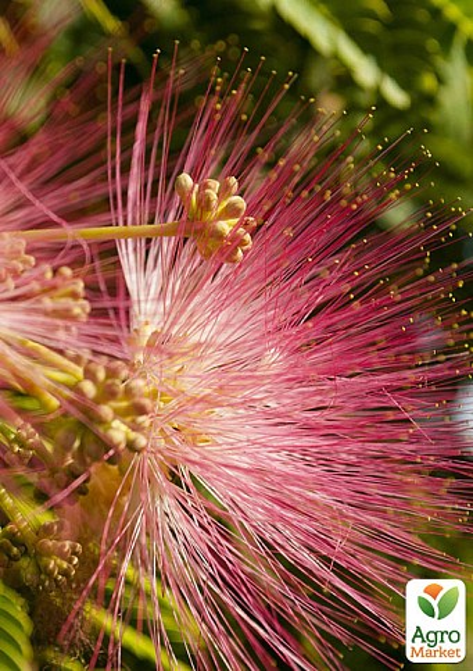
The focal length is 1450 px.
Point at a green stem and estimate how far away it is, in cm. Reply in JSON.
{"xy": [104, 232], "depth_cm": 16.9}
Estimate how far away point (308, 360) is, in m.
0.19
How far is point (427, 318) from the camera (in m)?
0.21
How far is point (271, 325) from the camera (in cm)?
19.6
